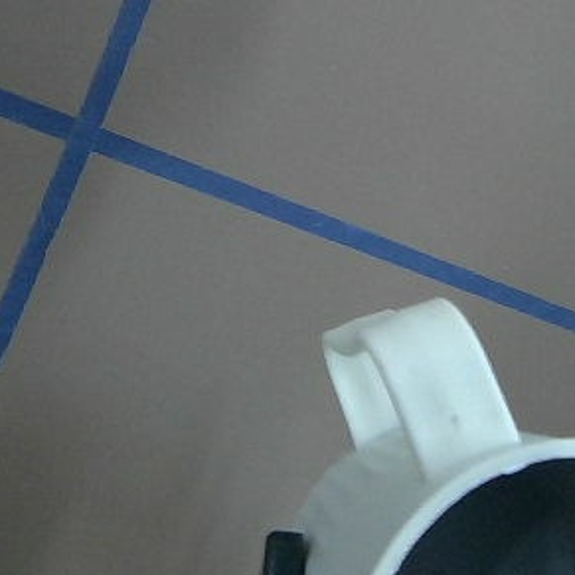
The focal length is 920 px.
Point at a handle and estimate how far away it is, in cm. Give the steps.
Position in the image: (411, 370)
Edges: (385, 310), (450, 471)
Span in the image = sqrt((450 - 385)^2 + (471 - 310)^2) = 174 px
True span ≈ 3.0 cm
Depth = focal length * true span / span in the image = 920 * 3.0 / 174 = 15.9 cm
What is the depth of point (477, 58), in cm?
41.1
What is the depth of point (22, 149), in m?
0.347
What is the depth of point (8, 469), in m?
0.370
